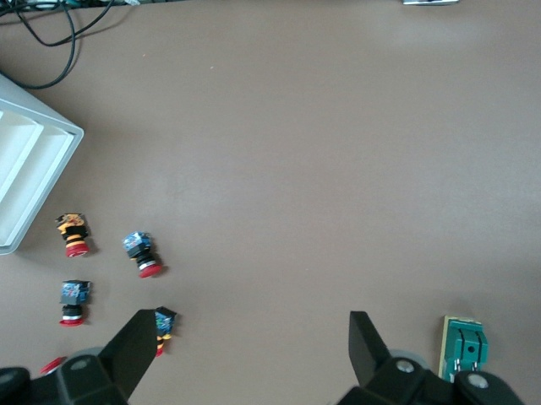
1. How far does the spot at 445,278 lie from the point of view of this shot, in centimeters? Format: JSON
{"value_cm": 49.2}
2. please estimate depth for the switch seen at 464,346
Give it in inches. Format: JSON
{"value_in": 17.3}
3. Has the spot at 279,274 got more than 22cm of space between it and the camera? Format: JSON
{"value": true}
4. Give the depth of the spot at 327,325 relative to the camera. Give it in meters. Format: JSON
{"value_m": 0.521}
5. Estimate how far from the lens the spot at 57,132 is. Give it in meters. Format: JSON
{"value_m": 0.575}
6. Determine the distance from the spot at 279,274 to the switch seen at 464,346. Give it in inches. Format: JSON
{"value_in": 11.0}
